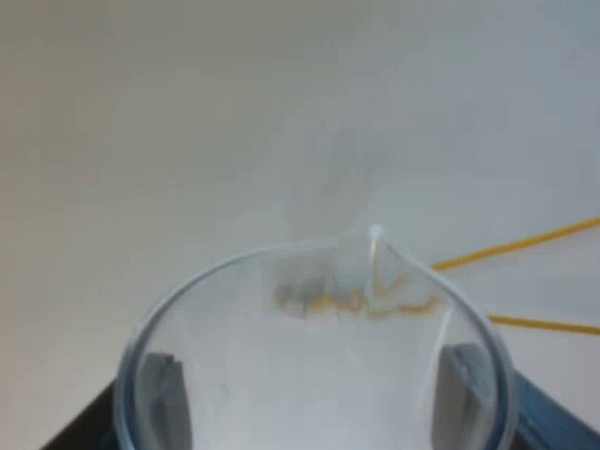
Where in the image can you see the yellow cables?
(543, 237)

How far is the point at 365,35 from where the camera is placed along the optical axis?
839 millimetres

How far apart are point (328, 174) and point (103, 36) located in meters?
0.32

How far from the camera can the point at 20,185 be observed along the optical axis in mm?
811

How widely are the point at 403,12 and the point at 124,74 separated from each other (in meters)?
0.36

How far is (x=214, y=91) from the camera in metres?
0.82

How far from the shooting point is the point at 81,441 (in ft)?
0.28

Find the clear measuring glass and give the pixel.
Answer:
(313, 375)

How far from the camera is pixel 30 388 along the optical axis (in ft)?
2.76

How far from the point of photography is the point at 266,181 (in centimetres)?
84.9

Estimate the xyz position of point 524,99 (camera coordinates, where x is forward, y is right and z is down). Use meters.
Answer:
(0.877, 0.298, -0.166)

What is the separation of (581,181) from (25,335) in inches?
30.12

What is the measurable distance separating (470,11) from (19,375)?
29.48 inches

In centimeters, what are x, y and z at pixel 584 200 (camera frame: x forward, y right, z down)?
(89.2, 38.6, -3.3)

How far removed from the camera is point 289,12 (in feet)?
2.69

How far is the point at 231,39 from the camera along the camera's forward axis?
81.3 cm
